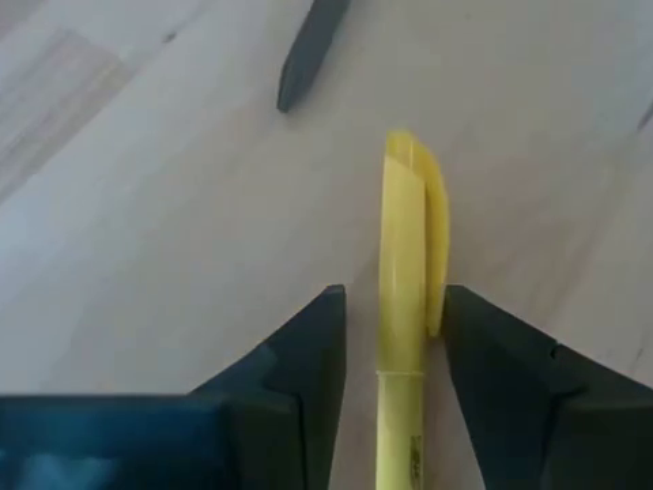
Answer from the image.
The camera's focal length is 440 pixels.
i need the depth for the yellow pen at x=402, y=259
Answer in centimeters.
Somewhere near 9.9 centimeters.

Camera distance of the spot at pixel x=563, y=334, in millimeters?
I'd estimate 97 millimeters.

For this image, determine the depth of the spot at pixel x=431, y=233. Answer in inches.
Around 4.1 inches.

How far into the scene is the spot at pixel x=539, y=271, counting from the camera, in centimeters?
Close to 10.2 centimeters.

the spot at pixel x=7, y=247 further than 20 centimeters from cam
no

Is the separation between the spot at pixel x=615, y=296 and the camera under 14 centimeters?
yes

